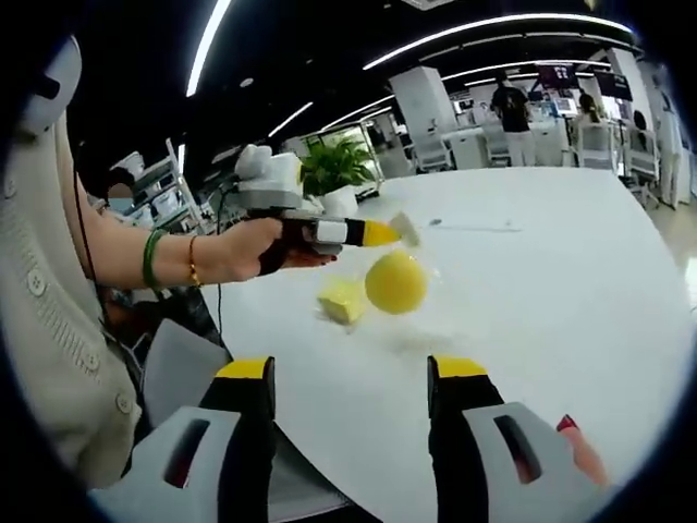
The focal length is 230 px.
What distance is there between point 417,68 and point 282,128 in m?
3.687

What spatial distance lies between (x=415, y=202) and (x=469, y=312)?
0.595 meters

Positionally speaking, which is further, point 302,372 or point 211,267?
point 302,372

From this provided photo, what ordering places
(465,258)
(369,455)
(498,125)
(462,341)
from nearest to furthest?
(369,455) < (462,341) < (465,258) < (498,125)

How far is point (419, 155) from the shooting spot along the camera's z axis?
3180 mm

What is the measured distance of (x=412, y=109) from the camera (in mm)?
4430

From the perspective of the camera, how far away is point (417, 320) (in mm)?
349

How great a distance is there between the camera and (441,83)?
398.1 cm

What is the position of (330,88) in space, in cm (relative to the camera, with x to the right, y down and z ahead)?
(-44.1, -381.5, 413.1)

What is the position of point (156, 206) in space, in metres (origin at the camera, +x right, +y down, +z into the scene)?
(-2.032, -0.546, 1.727)

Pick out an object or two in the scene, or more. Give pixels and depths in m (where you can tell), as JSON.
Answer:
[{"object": "white table", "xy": [566, 283]}, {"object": "yellow ball", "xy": [395, 282], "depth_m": 0.266}]

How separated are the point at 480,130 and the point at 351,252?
10.170ft

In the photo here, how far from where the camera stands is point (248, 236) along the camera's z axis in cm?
22.0

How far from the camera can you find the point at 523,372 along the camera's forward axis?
0.194 metres

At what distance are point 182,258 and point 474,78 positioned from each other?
6.521 m

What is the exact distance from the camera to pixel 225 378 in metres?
0.079

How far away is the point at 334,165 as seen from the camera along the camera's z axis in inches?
33.28

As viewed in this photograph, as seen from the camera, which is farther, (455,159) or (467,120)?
(467,120)
